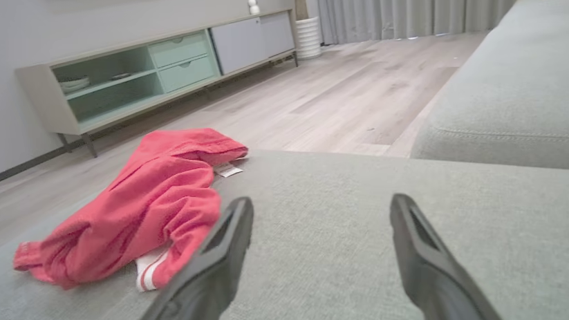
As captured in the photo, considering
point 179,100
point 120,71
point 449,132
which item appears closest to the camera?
point 449,132

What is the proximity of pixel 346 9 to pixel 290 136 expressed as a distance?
280.6cm

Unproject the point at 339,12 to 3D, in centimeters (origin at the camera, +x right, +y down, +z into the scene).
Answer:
(62.1, -166.7, 389.8)

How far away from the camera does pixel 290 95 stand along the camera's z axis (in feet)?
7.545

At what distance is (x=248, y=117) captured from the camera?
2026 millimetres

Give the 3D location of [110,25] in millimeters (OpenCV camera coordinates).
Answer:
(-1042, -804, 2187)

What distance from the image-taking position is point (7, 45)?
1804mm

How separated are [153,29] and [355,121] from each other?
1.619 meters

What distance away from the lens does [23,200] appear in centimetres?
161.9

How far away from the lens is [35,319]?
275mm

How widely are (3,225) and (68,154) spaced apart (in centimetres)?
78.3

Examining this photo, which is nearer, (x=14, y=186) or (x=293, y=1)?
(x=14, y=186)

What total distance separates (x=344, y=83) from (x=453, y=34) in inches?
67.17

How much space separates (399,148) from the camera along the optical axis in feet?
4.043

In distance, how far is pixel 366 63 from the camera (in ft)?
9.031

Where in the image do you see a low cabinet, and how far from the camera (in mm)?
(152,75), 2164 mm

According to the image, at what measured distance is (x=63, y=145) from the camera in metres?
2.060

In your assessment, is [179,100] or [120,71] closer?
[120,71]
